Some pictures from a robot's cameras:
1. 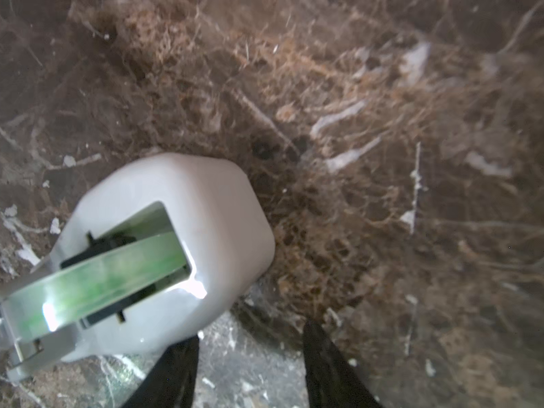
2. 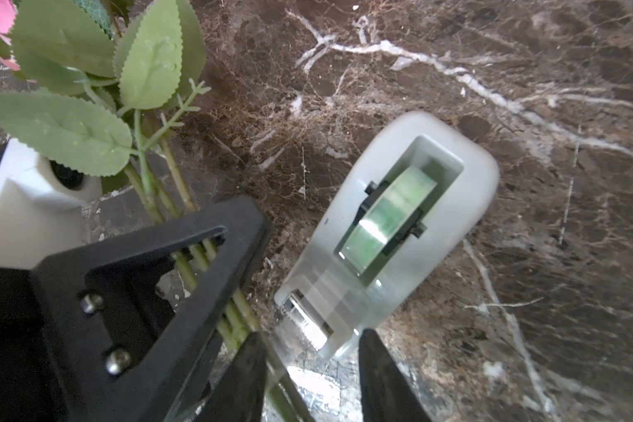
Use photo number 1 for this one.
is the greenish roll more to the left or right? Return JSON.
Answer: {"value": "left"}
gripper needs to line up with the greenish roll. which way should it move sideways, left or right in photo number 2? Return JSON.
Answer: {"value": "right"}
